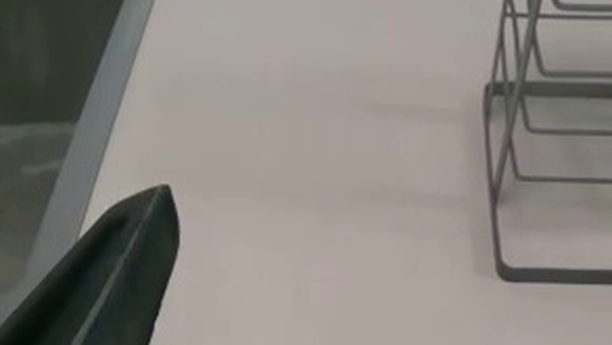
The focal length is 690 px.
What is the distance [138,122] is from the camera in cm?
42.4

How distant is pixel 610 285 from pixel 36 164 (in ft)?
1.77

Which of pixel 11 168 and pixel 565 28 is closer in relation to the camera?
pixel 565 28

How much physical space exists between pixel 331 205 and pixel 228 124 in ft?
0.30

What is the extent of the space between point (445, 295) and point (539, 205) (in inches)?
3.01

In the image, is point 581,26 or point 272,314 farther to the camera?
point 581,26

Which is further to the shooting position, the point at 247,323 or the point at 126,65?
the point at 126,65

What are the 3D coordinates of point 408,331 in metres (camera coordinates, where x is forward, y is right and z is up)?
(0.299, 0.047, -0.072)

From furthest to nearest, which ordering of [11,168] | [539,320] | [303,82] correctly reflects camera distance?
[11,168] > [303,82] > [539,320]

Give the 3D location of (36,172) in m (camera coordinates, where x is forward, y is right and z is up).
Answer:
(0.664, -0.248, -0.002)

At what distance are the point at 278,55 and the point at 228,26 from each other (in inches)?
2.10

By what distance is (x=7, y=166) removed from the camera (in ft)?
2.20

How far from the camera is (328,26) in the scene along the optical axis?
1.587ft

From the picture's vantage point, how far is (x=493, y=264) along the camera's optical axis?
12.64 inches

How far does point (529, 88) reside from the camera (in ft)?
1.33

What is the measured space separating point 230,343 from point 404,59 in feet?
0.76

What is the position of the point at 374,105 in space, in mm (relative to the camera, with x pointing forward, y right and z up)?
(416, 43, 40)

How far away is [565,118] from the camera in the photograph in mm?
389

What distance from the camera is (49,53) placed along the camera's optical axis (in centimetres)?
65.1

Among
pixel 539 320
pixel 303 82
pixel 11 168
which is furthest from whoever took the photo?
pixel 11 168

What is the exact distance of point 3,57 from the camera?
658 mm

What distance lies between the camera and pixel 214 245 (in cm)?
34.7

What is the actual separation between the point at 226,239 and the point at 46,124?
413 millimetres
